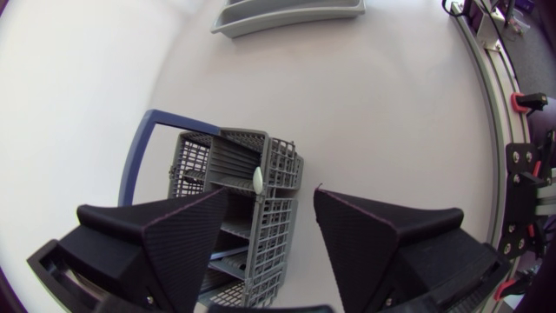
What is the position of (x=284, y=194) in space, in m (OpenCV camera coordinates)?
(0.021, 0.074, 0.271)

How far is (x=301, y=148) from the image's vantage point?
0.973 ft

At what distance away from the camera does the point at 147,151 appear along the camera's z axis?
1.731 feet

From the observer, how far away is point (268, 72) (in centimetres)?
36.6

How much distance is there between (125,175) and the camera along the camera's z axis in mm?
130

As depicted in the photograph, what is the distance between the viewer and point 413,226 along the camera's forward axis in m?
0.040

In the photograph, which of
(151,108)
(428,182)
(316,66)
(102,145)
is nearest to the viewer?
(428,182)

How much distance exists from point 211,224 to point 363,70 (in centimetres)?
30.3

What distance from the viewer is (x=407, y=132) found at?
22.4 centimetres

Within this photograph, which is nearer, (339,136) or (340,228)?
(340,228)

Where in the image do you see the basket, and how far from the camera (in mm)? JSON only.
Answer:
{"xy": [260, 188], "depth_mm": 175}

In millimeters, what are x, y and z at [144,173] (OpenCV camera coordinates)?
(-382, 96, 509)

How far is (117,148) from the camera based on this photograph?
19.94 inches

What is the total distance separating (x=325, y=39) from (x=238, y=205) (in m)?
0.322

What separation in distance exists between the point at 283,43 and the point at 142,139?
0.330 meters

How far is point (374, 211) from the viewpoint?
5.7 centimetres

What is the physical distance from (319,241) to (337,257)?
7.70 inches

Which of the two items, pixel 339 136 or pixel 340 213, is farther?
pixel 339 136
